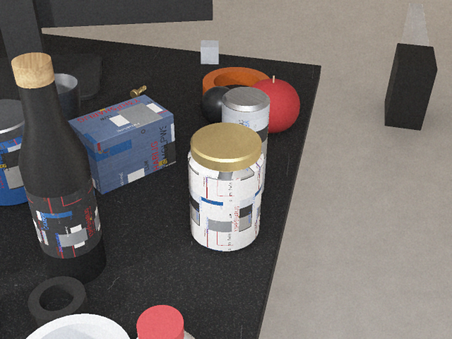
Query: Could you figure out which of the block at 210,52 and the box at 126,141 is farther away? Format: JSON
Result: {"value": "block"}
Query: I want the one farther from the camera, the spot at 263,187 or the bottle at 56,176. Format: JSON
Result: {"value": "spot at 263,187"}
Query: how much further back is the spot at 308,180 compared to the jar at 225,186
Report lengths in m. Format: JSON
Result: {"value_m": 1.538}
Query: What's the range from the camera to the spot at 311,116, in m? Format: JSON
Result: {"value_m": 2.439}
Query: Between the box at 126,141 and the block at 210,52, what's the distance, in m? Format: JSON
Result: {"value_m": 0.369}
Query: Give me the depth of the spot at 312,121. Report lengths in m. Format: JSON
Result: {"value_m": 2.403}
